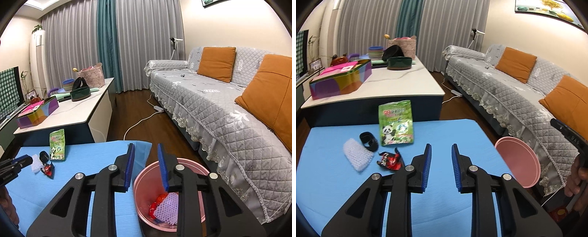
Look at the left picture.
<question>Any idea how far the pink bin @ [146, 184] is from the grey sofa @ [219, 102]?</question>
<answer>approximately 45.8 cm</answer>
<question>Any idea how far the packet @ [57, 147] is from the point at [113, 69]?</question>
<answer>approximately 193.9 cm</answer>
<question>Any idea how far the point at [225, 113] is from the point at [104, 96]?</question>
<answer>approximately 70.4 cm</answer>
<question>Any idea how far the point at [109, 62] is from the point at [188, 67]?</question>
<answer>approximately 143.1 cm</answer>
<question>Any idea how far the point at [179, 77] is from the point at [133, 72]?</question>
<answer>approximately 130.1 cm</answer>
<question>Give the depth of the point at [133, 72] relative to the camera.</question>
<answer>approximately 204.5 cm</answer>
